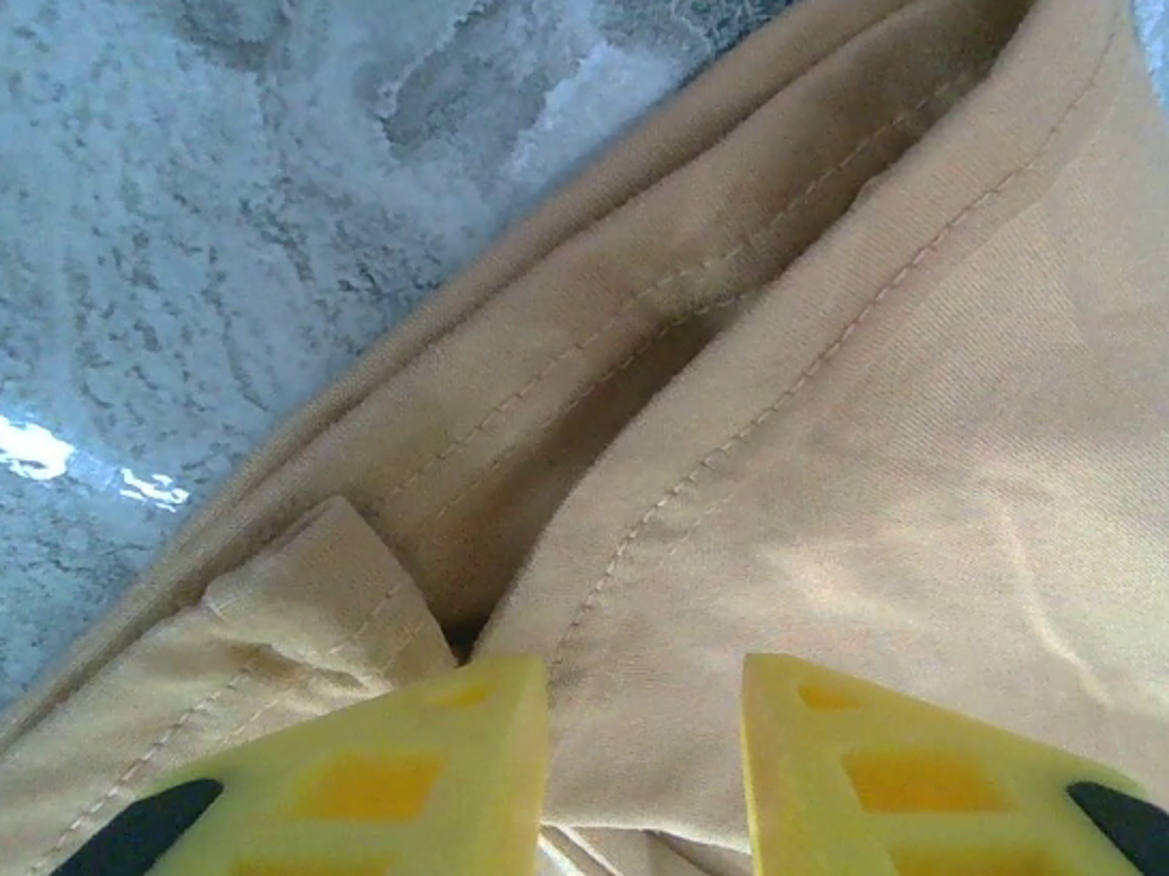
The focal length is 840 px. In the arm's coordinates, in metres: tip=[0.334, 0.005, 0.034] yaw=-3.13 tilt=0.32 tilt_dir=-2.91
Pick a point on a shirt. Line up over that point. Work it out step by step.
Shirt: at (900, 427)
Where the gripper would land: (614, 637)
Gap right in the picture ≈ 0.034 m
Gap up in the picture ≈ 0.025 m
Picture right, in the arm's axes = (cos(yaw), sin(yaw)) = (cos(-3.13), sin(-3.13)) = (-1.000, -0.012)
Picture up, in the arm's axes = (-sin(yaw), cos(yaw)) = (0.012, -1.000)
Move = gap right × picture right + gap up × picture up = 0.034 × (-1.000, -0.012) + 0.025 × (0.012, -1.000) = (-0.034, -0.025) m
New position = tip + move = (0.334, 0.005) + (-0.034, -0.025) = (0.300, -0.020) m
Distance to move = √((-0.034)² + (-0.025)²) = 0.042 m
Lined up before moving (within 0.02 m)? 0.042 ≥ 0.02, so no
